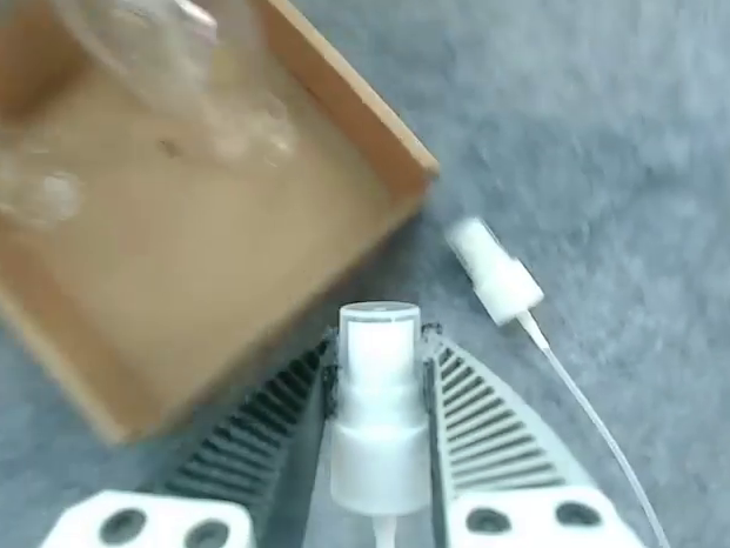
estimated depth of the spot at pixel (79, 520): 7.4 centimetres
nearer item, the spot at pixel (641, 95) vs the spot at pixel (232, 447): the spot at pixel (232, 447)
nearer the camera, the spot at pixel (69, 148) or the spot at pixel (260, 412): the spot at pixel (260, 412)
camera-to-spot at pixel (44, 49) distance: 22.0 centimetres
